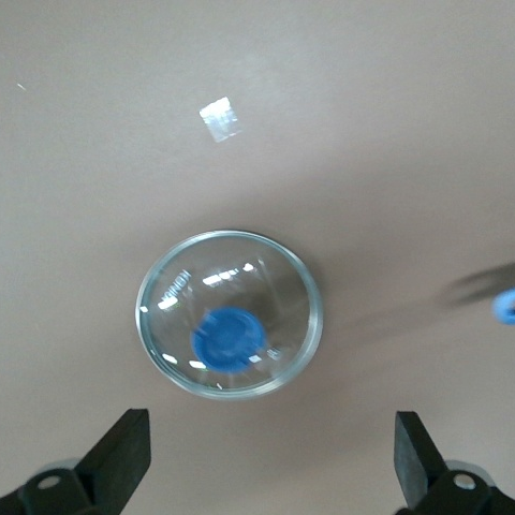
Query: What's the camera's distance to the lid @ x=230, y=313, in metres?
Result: roughly 0.372 metres
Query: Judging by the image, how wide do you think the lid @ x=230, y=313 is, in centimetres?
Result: roughly 17.8 centimetres
